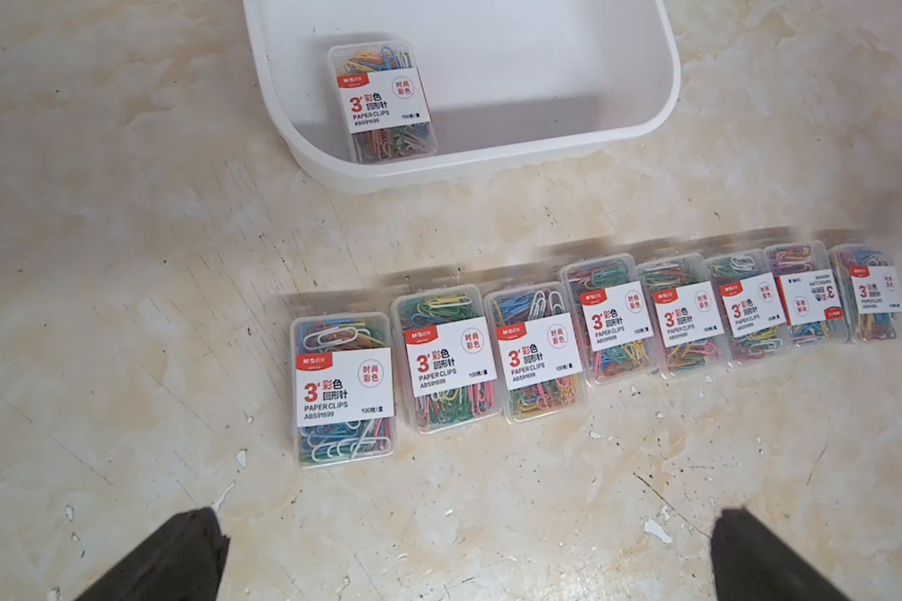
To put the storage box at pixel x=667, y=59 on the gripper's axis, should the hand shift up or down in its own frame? Up
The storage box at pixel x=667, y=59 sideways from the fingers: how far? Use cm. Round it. Right: 13 cm
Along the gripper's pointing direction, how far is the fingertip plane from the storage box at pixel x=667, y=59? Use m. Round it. 0.27 m
